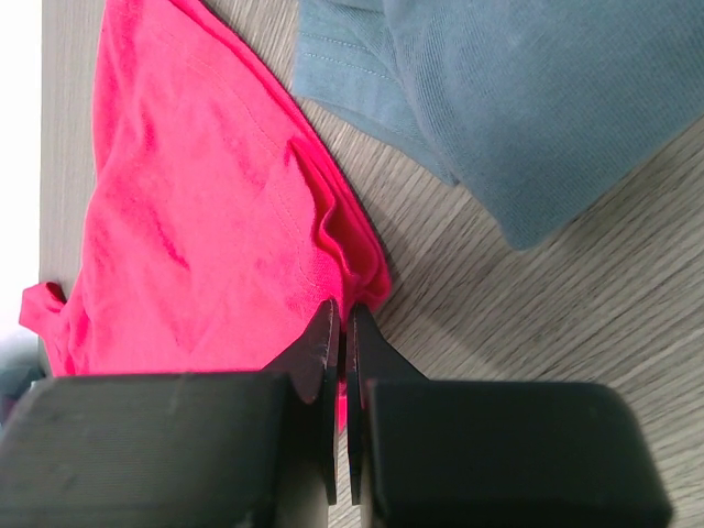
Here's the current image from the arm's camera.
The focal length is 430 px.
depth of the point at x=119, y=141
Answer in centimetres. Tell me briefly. The z-distance from the camera to the point at x=119, y=141 is 28.0 cm.
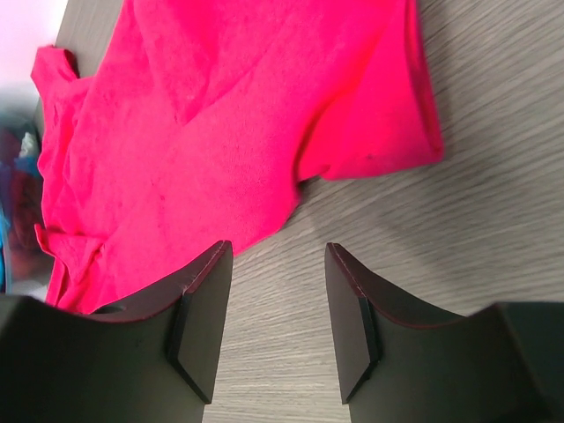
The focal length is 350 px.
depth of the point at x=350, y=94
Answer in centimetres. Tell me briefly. The z-distance from the camera to the point at x=350, y=94 is 15.1 cm.
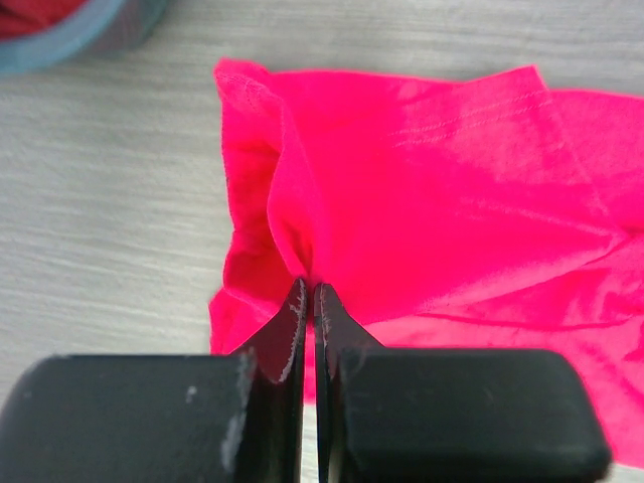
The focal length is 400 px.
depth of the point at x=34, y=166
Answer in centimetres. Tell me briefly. The z-distance from the camera to the point at x=34, y=166 is 26.3 cm.
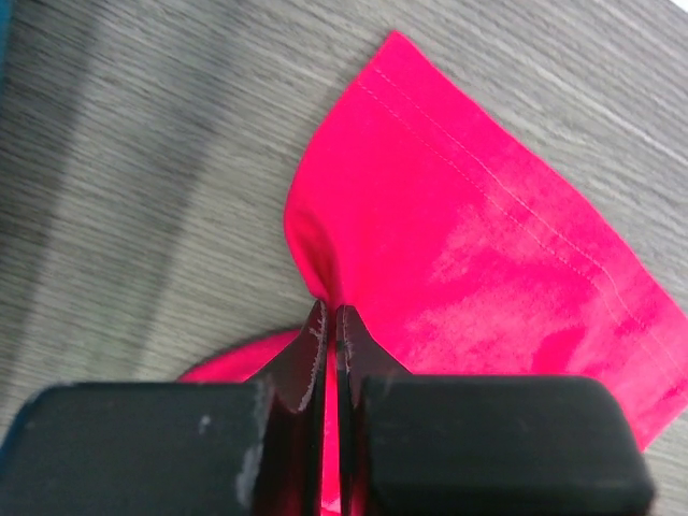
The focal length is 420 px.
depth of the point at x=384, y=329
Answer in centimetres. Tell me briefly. The z-distance from the camera to the point at x=384, y=329 is 15.7 cm.
